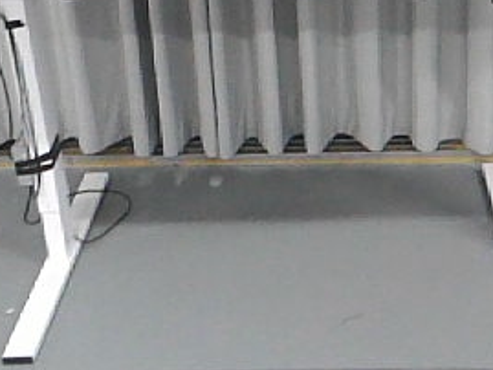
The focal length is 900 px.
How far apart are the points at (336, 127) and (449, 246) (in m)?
0.517
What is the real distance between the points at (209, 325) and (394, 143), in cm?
76.5
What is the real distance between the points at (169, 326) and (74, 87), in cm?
84.3
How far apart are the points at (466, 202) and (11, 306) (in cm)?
111.3
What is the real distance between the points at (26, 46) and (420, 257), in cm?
99.8
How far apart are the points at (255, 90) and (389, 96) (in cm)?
36.5
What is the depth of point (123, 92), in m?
2.478
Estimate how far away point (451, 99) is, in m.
2.476
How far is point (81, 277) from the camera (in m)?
2.071
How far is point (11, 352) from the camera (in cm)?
185.8
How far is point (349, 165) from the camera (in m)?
2.500
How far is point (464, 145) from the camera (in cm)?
250.6
